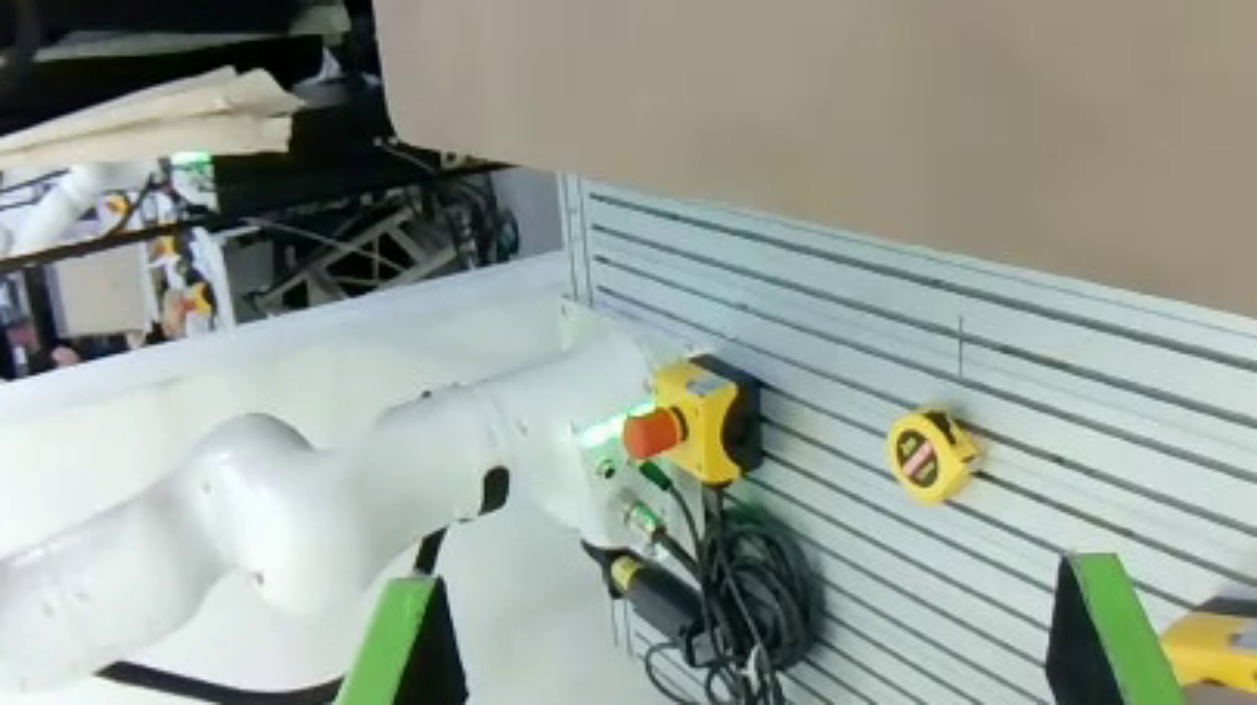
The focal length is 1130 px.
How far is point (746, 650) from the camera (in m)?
0.942
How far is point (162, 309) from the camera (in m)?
3.497
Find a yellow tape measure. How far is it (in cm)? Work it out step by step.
Position in the image: (932, 454)
Endpoints: (897, 421), (961, 485)
Size in pixels = √((961 − 897)² + (485 − 421)²) = 91 px
Physical size ≈ 6.0 cm
Depth = focal length × physical size / size in pixels = 1130 × 6.0 / 91 = 74.5 cm
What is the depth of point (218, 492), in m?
0.802
